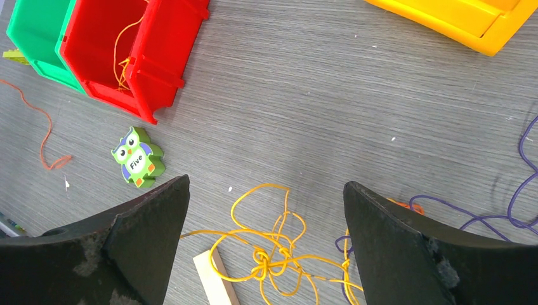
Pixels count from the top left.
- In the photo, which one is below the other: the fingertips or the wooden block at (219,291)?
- the wooden block at (219,291)
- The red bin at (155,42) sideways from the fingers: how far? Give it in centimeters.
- left by 11.7 centimeters
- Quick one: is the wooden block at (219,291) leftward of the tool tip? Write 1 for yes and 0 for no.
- 1
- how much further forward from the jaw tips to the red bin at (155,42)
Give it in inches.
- ~7.3 inches
